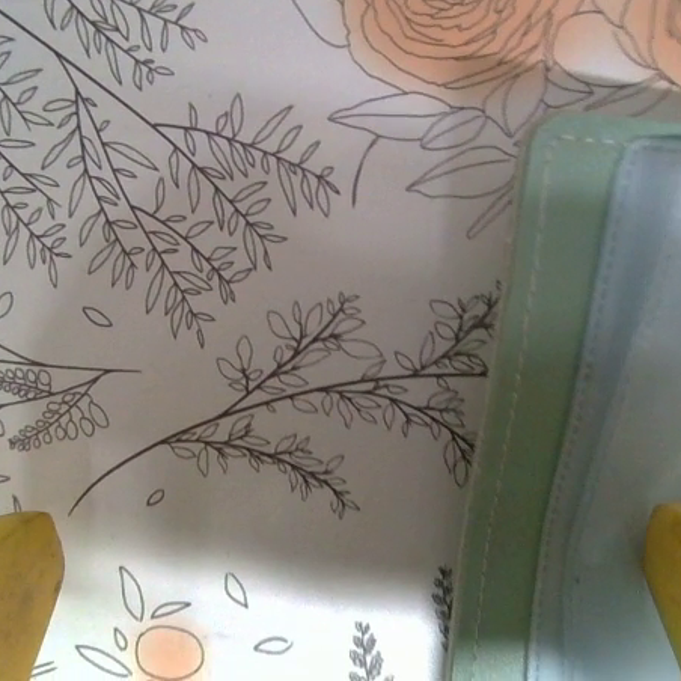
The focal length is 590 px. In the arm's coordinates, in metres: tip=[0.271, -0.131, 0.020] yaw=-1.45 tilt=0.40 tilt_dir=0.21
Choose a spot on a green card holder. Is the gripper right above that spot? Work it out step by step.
Green card holder: pixel (576, 154)
Where the gripper would land: (351, 513)
Gap right in the image: about 0.036 m
Gap up in the image: about 0.059 m
Image right, in the arm's axes = (cos(yaw), sin(yaw)) = (cos(-1.45), sin(-1.45)) = (0.121, -0.993)
Image up, in the arm's axes = (-sin(yaw), cos(yaw)) = (0.993, 0.121)
Move = gap right * image right + gap up * image up = 0.036 * (0.121, -0.993) + 0.059 * (0.993, 0.121) = (0.063, -0.029) m
Goal = tip + move = (0.271, -0.131) + (0.063, -0.029) = (0.334, -0.160) m
Distance to move = sqrt(0.063^2 + (-0.029)^2) = 0.069 m
Lined up (within 0.02 m)? 0.069 >= 0.02, so no
